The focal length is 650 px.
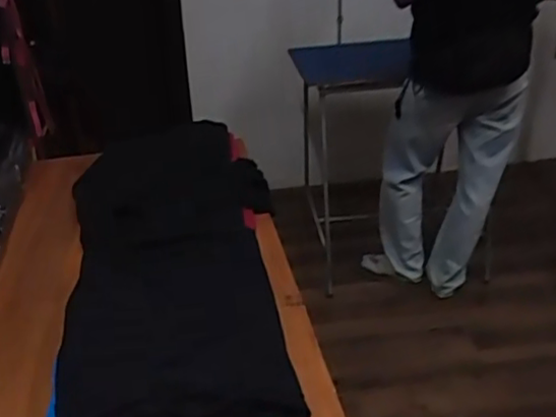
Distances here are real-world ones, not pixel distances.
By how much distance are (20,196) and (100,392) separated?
82.6cm

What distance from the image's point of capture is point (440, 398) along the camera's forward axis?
207.1cm

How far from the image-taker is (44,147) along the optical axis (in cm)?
172.5

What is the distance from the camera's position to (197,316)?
106.4 cm

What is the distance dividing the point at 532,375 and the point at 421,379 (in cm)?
34.1

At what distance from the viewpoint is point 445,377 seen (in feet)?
7.035

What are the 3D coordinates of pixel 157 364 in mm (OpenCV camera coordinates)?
(-180, 232, 938)

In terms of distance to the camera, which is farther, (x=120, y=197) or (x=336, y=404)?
(x=120, y=197)

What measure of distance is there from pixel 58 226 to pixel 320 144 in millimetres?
1544

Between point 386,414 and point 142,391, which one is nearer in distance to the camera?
point 142,391

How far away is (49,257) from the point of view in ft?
4.519

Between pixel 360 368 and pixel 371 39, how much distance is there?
140.3 centimetres

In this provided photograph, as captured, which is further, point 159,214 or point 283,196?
point 283,196

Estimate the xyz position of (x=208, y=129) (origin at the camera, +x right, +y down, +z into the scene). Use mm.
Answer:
(-185, -207, 1702)

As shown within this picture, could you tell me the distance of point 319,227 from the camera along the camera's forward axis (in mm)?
2815

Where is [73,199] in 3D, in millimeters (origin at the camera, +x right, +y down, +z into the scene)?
(-518, -22, 1591)

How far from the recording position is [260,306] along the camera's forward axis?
1095 millimetres

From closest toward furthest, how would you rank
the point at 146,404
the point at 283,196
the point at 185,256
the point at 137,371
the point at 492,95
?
the point at 146,404, the point at 137,371, the point at 185,256, the point at 492,95, the point at 283,196

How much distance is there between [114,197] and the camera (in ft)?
5.169

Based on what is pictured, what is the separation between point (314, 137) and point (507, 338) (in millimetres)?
1083

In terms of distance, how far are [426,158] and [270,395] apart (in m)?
1.647

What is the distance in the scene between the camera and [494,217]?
268.1cm

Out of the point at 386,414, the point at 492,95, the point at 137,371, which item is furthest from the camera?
the point at 492,95
